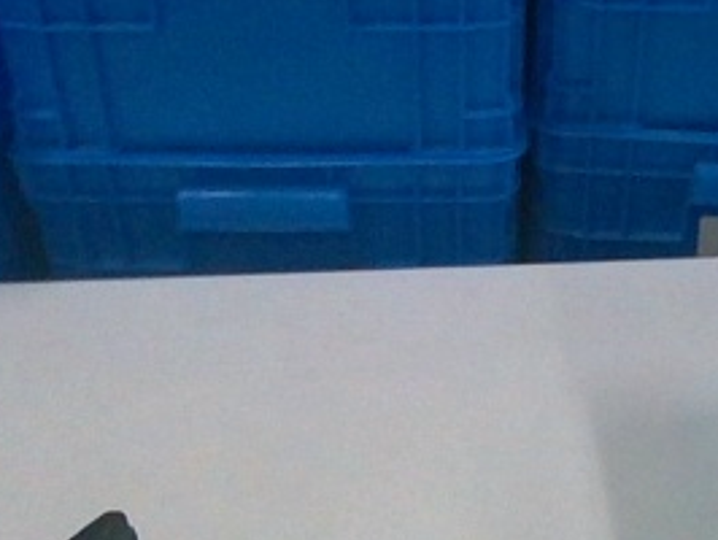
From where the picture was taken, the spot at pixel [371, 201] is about 26.6 inches away.
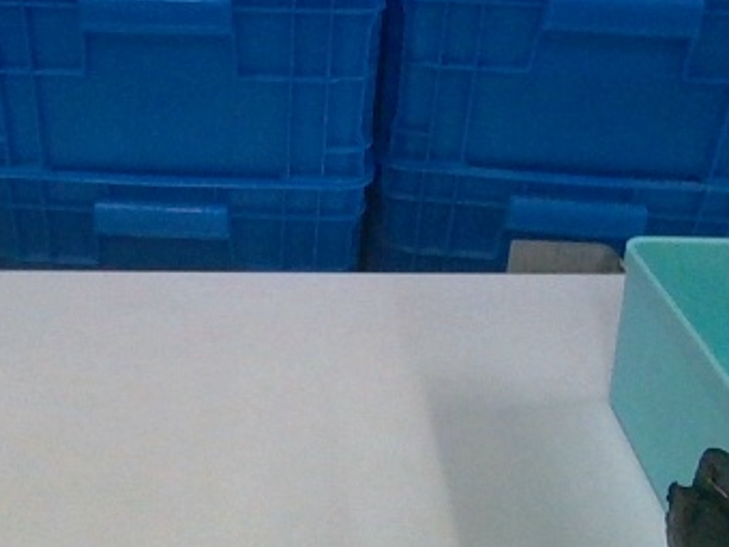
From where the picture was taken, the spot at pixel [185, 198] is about 25.6 inches away.
